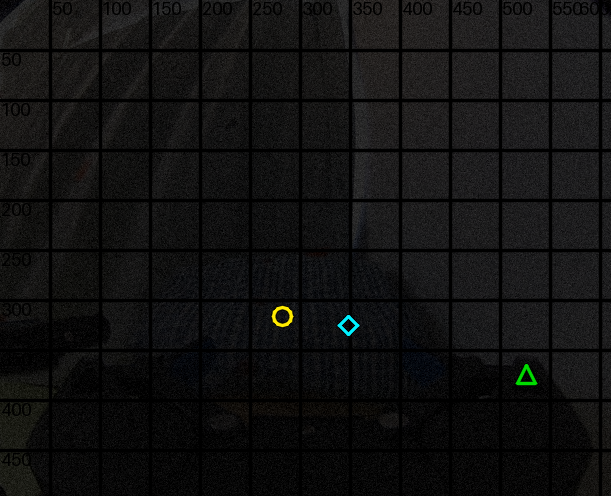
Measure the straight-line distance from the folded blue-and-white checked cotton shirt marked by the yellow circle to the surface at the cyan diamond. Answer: Going straight from the folded blue-and-white checked cotton shirt marked by the yellow circle to the surface at the cyan diamond covers 6.4 centimeters.
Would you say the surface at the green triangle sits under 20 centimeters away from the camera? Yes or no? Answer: Yes
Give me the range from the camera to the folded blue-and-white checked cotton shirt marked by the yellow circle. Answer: The distance between the lens and the folded blue-and-white checked cotton shirt marked by the yellow circle is 27.5 centimeters.
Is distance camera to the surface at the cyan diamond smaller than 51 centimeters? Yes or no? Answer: Yes
